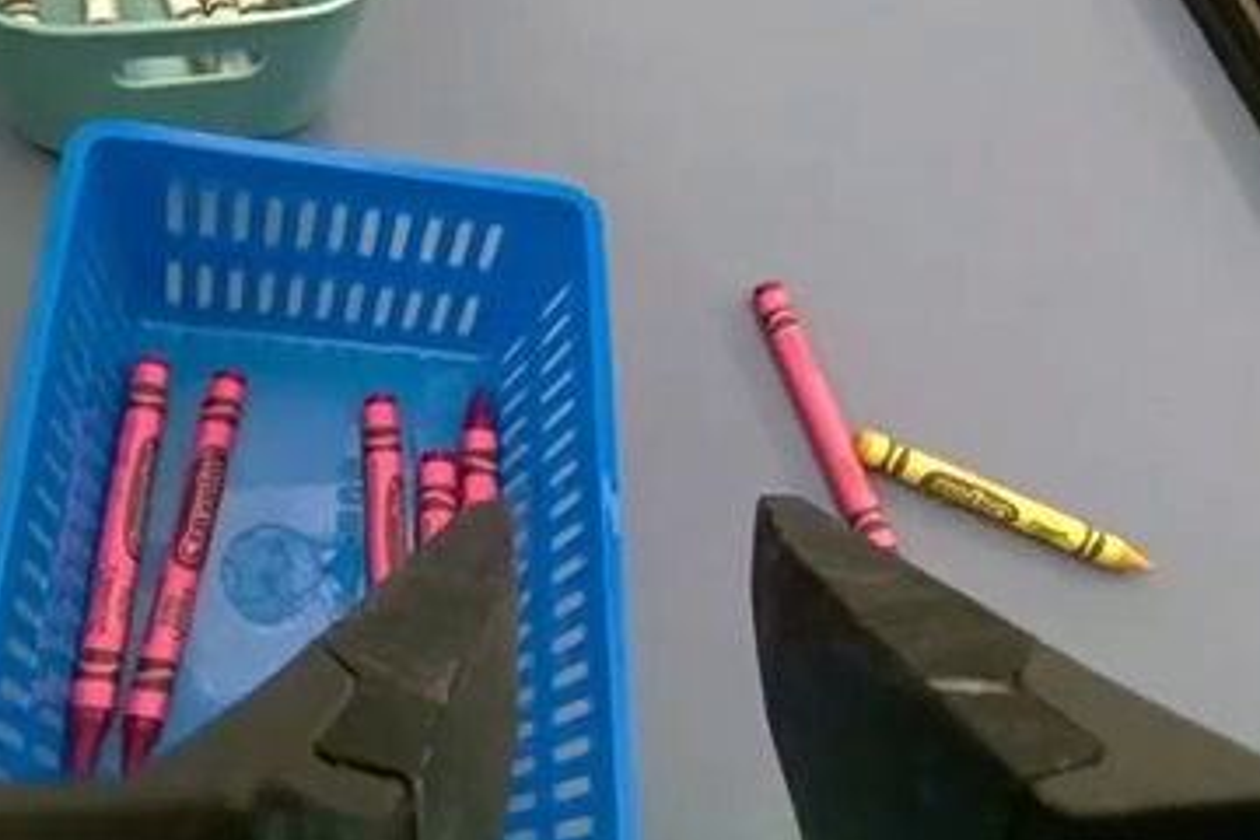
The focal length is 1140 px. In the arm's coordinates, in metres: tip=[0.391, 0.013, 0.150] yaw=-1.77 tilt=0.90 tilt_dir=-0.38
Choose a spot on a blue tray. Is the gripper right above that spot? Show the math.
Blue tray: pixel (113, 239)
Where the gripper would land: (416, 813)
Offset right in the image ~ -0.076 m
Offset up in the image ~ 0.108 m
Image right, in the arm's axes = (cos(yaw), sin(yaw)) = (cos(-1.77), sin(-1.77)) = (-0.198, -0.980)
Image up, in the arm's axes = (-sin(yaw), cos(yaw)) = (0.980, -0.198)
Move = offset right * image right + offset up * image up = -0.076 * (-0.198, -0.980) + 0.108 * (0.980, -0.198) = (0.121, 0.053) m
New position = tip + move = (0.391, 0.013) + (0.121, 0.053) = (0.512, 0.066) m
Distance to move = sqrt(0.121**2 + 0.053**2) = 0.132 m
Lined up (within 0.02 m)? 0.132 >= 0.02, so no
